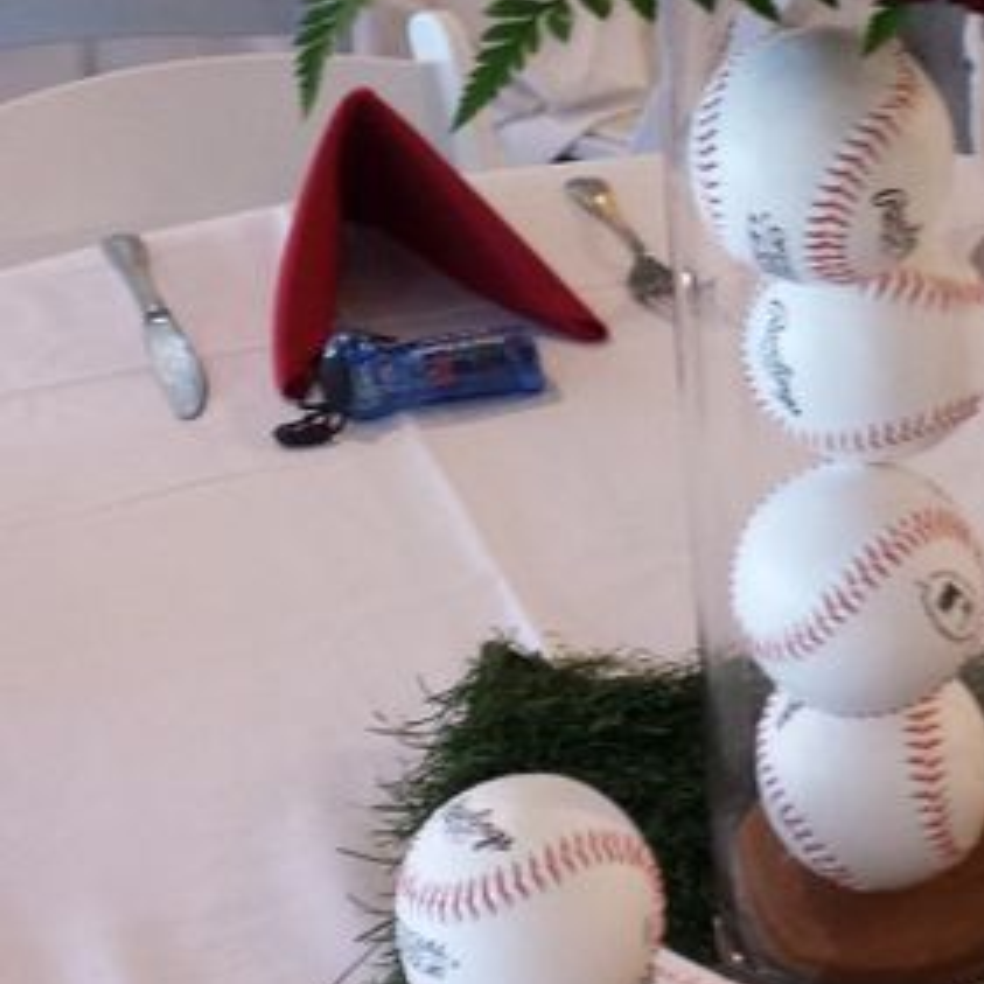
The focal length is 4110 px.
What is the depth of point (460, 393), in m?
1.580
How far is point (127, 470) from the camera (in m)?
1.524
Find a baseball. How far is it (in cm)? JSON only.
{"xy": [527, 912], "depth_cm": 107.1}
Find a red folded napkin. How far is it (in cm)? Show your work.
Pixel: (407, 215)
Edges: (295, 215), (604, 323)
Size in pixels = √((604 − 295)² + (323 − 215)²) = 327 px
True size ≈ 13.0 cm
Depth = focal length × true size / size in pixels = 4110 × 13.0 / 327 = 163.4 cm
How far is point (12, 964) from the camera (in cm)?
122.3
